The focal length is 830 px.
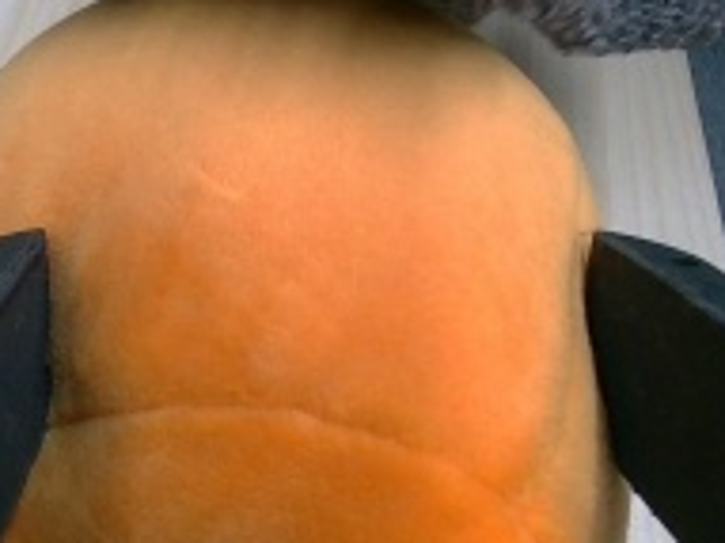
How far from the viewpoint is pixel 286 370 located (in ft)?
0.263

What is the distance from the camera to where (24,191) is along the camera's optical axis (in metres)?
0.091

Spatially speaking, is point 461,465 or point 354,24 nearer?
point 461,465

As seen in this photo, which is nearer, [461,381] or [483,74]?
[461,381]

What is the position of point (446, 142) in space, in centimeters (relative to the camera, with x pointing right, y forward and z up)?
(0.9, 9.4, 1.4)

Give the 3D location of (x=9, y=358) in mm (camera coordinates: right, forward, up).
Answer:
(-34, 75, -8)

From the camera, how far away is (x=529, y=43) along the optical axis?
0.915 ft

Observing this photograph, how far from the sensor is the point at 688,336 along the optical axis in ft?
0.275

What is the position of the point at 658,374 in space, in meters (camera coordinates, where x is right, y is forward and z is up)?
(0.029, 0.088, -0.010)

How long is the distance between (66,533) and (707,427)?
62mm

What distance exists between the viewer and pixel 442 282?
8.6 cm

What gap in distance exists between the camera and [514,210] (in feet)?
0.311

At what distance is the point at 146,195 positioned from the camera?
8.6 cm

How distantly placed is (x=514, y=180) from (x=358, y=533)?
0.144 ft

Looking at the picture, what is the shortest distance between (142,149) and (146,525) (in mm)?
39

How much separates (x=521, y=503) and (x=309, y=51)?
54 millimetres

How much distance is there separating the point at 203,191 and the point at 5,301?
0.023m

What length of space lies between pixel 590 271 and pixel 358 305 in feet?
0.111

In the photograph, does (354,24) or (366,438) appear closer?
(366,438)

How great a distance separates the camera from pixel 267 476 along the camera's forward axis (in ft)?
0.252

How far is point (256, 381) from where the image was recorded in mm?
80
